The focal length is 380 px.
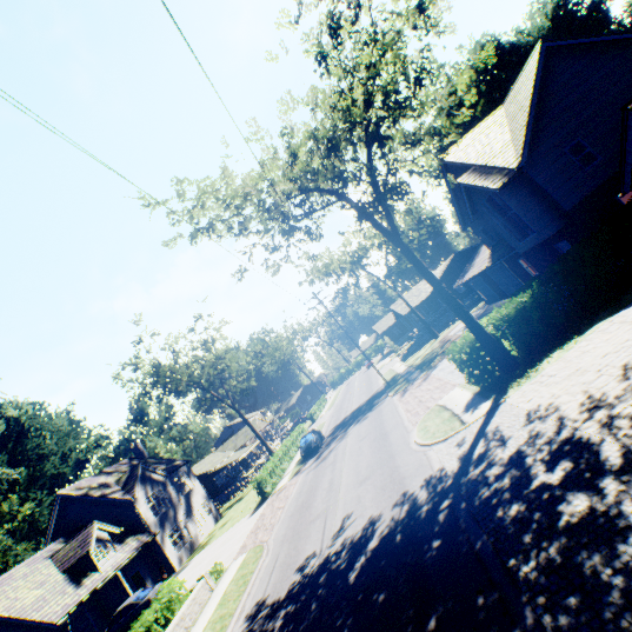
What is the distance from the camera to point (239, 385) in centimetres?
4940

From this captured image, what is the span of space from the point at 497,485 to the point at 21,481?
230 ft

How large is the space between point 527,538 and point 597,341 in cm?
844

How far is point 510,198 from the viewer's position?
69.3 feet

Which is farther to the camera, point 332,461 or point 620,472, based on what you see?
point 332,461

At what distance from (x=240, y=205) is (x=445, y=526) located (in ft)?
55.3

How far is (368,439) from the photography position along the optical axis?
77.8ft

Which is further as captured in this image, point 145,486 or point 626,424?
point 145,486

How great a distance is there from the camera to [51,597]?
74.9 ft

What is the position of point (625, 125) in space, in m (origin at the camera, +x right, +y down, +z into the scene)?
(9.81, -6.08, 12.25)

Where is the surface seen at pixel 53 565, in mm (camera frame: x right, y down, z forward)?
(-18457, 17489, 26091)

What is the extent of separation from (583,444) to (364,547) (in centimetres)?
674

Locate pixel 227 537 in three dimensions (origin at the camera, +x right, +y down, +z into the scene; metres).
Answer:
(-6.61, 16.44, 28.14)

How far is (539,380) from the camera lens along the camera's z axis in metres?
13.4

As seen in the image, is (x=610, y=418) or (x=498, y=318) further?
(x=498, y=318)

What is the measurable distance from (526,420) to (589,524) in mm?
5177

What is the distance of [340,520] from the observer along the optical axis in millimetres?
14896

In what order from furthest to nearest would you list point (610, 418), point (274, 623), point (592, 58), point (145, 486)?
point (145, 486) > point (592, 58) > point (274, 623) > point (610, 418)

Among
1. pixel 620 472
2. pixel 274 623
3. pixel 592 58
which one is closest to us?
pixel 620 472

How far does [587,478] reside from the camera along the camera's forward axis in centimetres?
758

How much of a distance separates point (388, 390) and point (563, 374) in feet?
76.1

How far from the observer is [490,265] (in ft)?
95.4

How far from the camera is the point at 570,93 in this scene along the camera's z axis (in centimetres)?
2039
